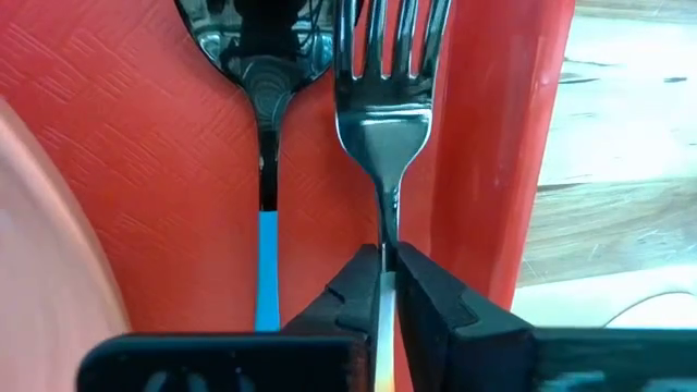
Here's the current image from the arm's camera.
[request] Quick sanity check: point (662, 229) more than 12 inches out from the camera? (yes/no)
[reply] no
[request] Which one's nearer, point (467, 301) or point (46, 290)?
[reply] point (467, 301)
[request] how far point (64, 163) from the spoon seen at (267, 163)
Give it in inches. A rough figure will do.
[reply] 2
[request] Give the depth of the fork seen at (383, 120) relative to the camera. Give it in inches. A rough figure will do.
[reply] 4
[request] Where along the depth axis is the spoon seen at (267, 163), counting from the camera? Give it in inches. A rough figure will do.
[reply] 4
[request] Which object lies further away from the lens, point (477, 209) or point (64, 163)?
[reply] point (477, 209)
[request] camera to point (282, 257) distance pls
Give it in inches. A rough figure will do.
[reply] 4
